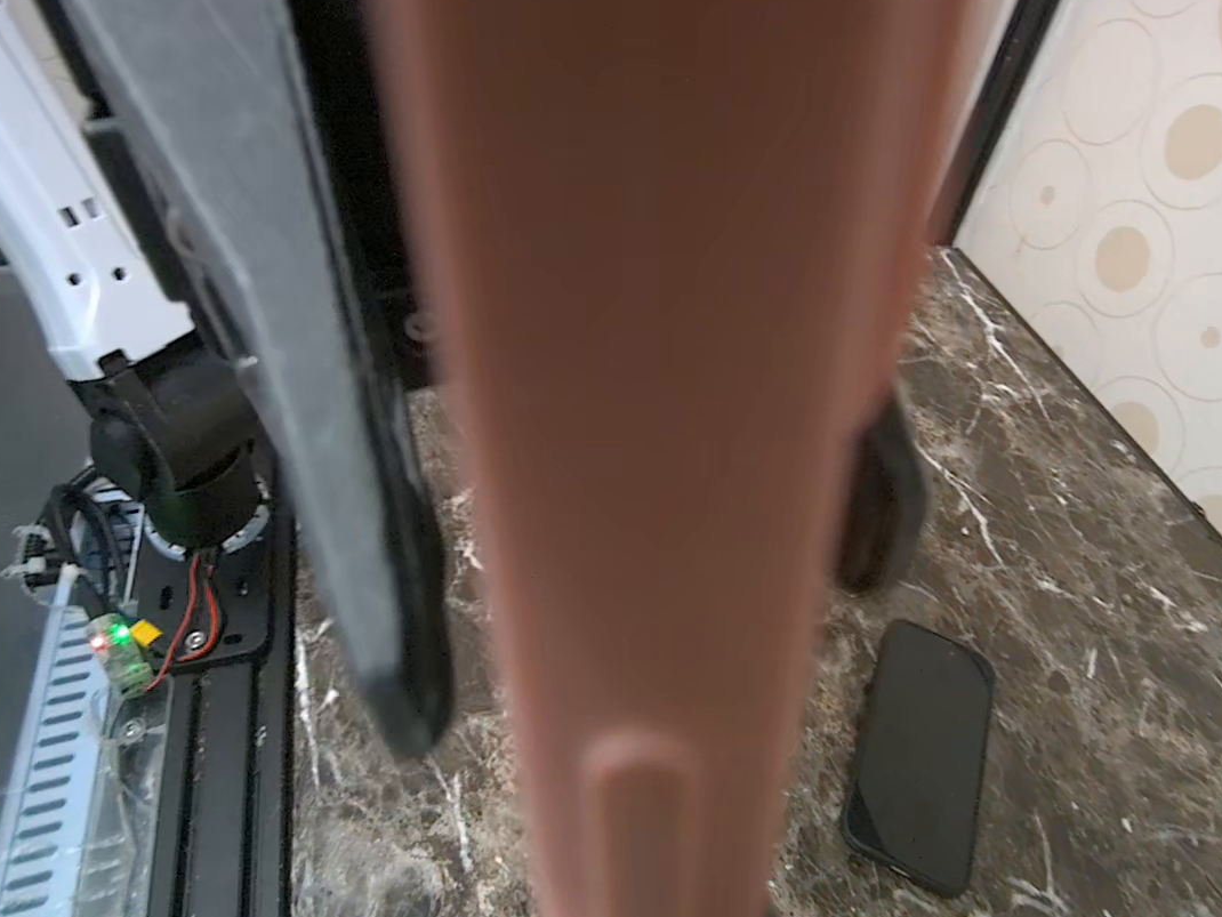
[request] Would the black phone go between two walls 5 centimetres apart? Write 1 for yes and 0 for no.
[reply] 0
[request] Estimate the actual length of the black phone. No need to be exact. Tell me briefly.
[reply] 15 centimetres or so.
